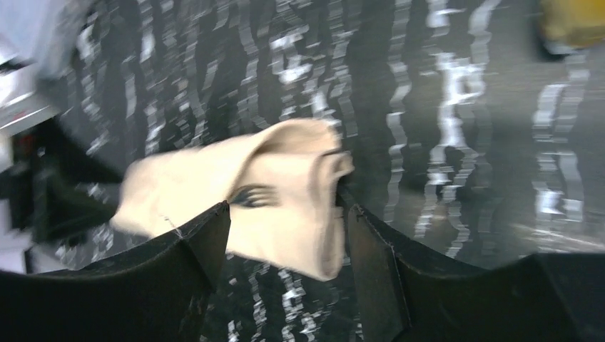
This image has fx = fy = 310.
The segment joining the surface at 26,230 and the surface at 133,167 has a length of 11 centimetres.
The distance from the surface at 148,268 to the surface at 260,258 is 22 centimetres.
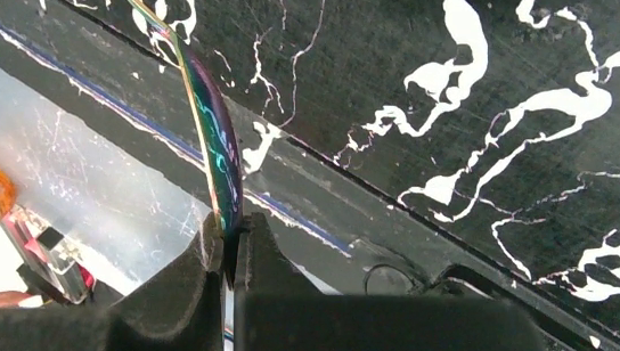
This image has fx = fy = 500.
The segment joining the surface at 202,1 and the surface at 319,193 has a length of 12 centimetres.
The distance from the surface at 360,174 to the surface at 298,68 is 7 centimetres.
